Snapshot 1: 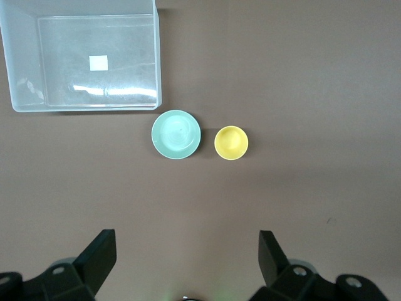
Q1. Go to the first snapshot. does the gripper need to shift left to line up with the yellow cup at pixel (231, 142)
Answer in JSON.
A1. {"result": false}

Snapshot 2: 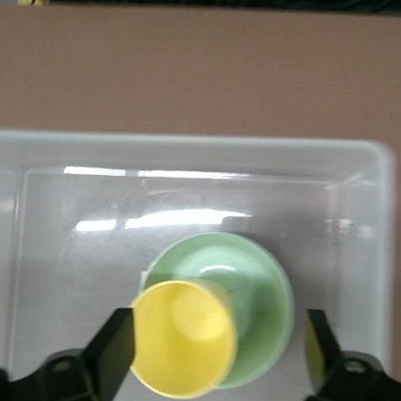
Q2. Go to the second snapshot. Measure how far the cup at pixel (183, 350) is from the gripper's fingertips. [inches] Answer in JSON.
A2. {"result_in": 6.6}

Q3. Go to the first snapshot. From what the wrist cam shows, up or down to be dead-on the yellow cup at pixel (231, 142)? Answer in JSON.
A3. {"result": "up"}

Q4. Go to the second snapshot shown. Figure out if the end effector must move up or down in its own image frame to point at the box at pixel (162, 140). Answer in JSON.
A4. {"result": "up"}

